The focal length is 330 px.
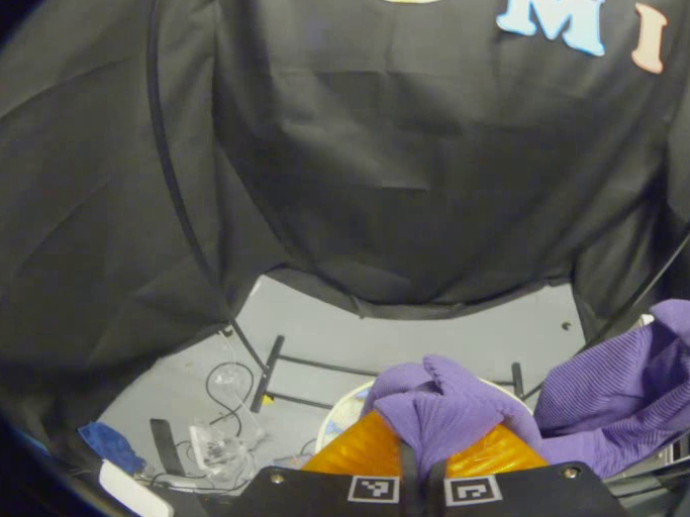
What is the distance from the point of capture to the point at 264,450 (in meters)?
0.734

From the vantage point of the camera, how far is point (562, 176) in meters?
0.834

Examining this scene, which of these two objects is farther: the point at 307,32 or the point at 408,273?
the point at 408,273

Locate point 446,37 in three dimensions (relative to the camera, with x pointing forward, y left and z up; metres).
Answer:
(0.645, -0.236, 0.676)

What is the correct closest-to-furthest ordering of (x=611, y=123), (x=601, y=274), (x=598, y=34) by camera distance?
(x=598, y=34) → (x=611, y=123) → (x=601, y=274)

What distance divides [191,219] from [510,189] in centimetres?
99.8

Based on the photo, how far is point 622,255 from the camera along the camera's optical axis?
0.965 m

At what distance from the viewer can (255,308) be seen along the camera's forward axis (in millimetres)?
1157

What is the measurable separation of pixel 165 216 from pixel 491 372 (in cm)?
115.1

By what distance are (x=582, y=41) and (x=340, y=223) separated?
1.027 metres

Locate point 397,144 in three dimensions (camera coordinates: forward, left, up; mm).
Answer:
(854, -140, 366)

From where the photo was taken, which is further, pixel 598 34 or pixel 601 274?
pixel 601 274

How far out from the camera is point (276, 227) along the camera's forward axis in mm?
1183

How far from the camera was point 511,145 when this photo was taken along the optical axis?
78.4 centimetres

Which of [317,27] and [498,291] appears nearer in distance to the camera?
[317,27]

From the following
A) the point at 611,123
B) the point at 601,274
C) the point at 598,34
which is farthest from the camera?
the point at 601,274

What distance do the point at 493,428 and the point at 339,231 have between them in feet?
3.263

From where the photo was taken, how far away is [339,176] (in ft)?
3.075

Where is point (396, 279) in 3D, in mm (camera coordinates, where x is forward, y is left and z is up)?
(1115, -178, -83)

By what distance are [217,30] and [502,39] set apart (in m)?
0.880

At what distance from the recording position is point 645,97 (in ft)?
1.904

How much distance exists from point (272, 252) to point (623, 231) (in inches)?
56.77

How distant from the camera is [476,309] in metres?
1.122
